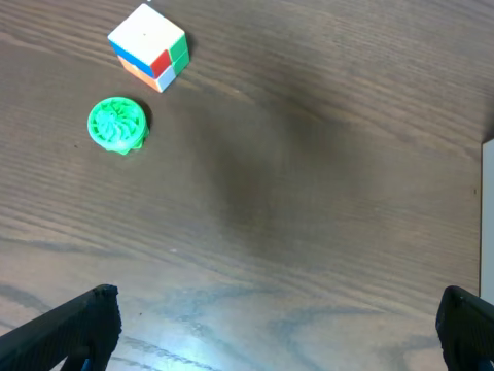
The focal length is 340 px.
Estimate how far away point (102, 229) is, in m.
0.313
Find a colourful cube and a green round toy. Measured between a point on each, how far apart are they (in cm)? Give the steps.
Colourful cube: pixel (146, 39), depth: about 30.6 cm
Green round toy: pixel (117, 127), depth: about 31.1 cm
Difference across the image: about 8.5 cm
Depth difference = 31.1 - 30.6 = 0.5 cm
Total distance = sqrt(difference across the image^2 + depth difference^2) = sqrt(8.5^2 + 0.5^2) = 8.5 cm
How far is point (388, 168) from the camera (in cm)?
36.1
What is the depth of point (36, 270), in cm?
29.8
